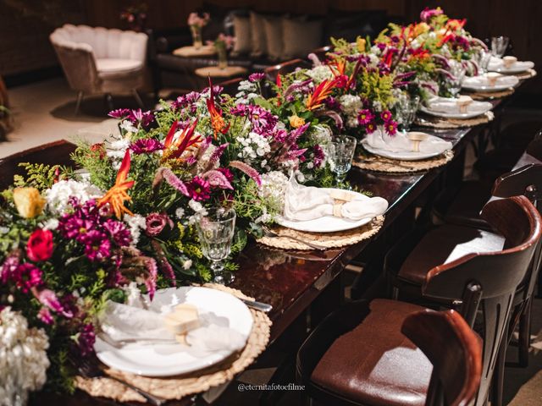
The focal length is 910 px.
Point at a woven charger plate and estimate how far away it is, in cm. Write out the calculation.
Location: (187, 380)
Endpoints: (92, 395), (268, 337)
Apparent span = √((268 − 92)² + (395 − 337)²) = 185 px
Real span ≈ 31.8 cm
Depth = focal length × real span / apparent span = 910 × 31.8 / 185 = 156.4 cm
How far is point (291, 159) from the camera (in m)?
2.203
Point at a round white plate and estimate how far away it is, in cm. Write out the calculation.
Location: (174, 350)
Endpoints: (107, 365), (245, 304)
Apparent span = √((245 − 107)² + (365 − 304)²) = 151 px
Real span ≈ 26.8 cm
Depth = focal length × real span / apparent span = 910 × 26.8 / 151 = 161.5 cm
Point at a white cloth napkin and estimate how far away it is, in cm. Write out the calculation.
Location: (157, 333)
Endpoints: (100, 320), (244, 340)
Apparent span = √((244 − 100)² + (340 − 320)²) = 145 px
Real span ≈ 26.3 cm
Depth = focal length × real span / apparent span = 910 × 26.3 / 145 = 165.1 cm
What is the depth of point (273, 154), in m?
2.216
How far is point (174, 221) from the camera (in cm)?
195.3
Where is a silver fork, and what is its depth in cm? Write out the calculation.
Location: (295, 238)
Endpoints: (262, 229), (326, 249)
Apparent span = √((326 − 262)² + (249 − 229)²) = 67 px
Real span ≈ 15.2 cm
Depth = focal length × real span / apparent span = 910 × 15.2 / 67 = 206.4 cm
